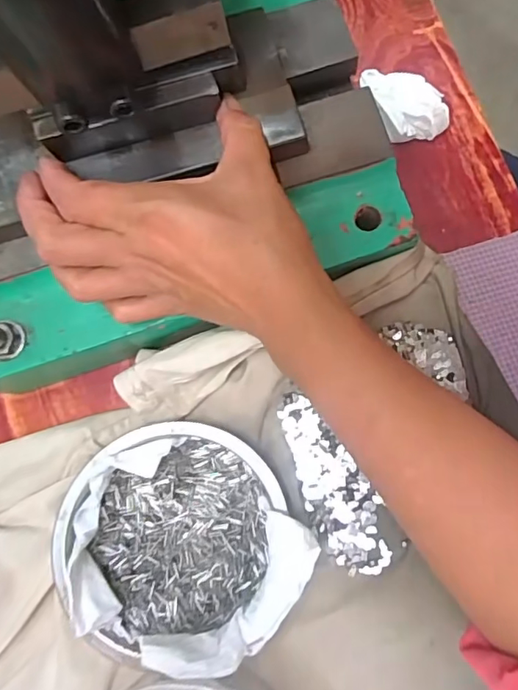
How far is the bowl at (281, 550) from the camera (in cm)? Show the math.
Edge pixels: (51, 550), (319, 550)
Real span: about 14.4 cm
Span in the image = 319 - 51 = 268 px
Focal length: about 520 px
Distance = focal length * real span / span in the image = 520 * 14.4 / 268 = 27.9 cm
